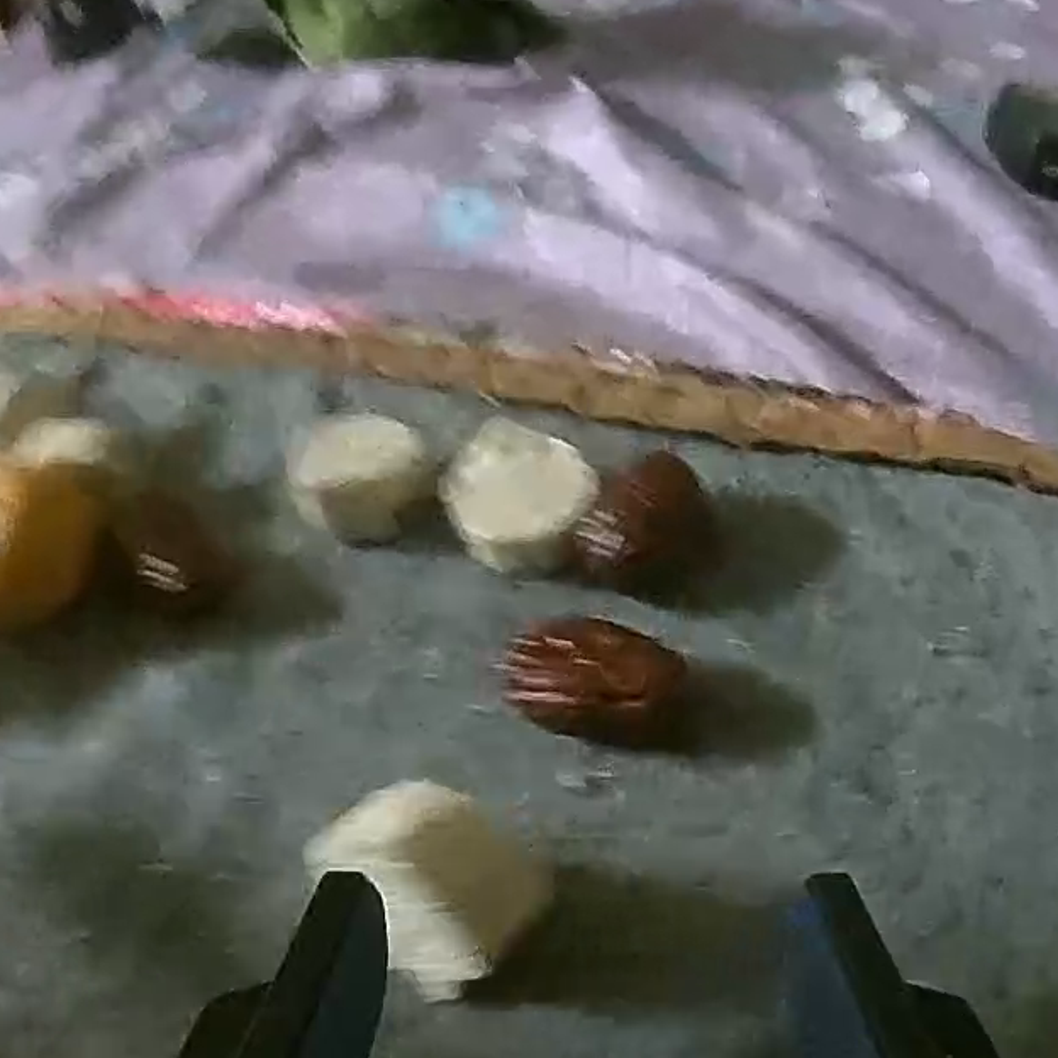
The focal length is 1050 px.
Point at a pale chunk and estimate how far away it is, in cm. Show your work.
Pixel: (450, 874)
Edges: (369, 794), (505, 959)
Size in the image = sqrt((505 - 369)^2 + (959 - 794)^2) = 214 px
Actual size: about 2.8 cm
Distance = focal length * actual size / size in the image = 1050 * 2.8 / 214 = 13.7 cm
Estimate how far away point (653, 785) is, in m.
0.162
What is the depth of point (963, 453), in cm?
18.8
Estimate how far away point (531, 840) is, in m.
0.159
